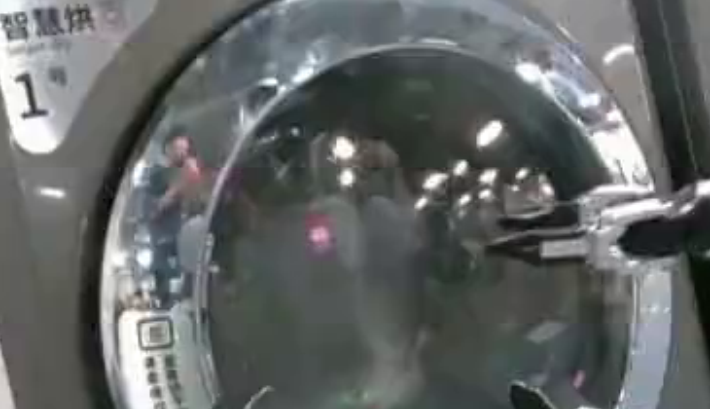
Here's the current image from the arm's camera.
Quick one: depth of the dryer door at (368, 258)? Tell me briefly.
The depth is 56.8cm.
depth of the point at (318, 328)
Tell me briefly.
54.9cm.
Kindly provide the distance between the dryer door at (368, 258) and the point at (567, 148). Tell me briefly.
Best guess: 22.8cm.
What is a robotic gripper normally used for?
A robotic gripper is normally used for grasping, holding and moving objects.
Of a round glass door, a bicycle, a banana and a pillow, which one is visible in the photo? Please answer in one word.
Door
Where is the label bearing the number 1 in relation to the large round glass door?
The label bearing the number 1 is next to the round glass door, to its upper left.
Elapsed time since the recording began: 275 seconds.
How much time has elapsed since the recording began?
The elapsed time since the recording began is 275 seconds.
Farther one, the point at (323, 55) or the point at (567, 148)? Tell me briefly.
The point at (567, 148) sits farther back.
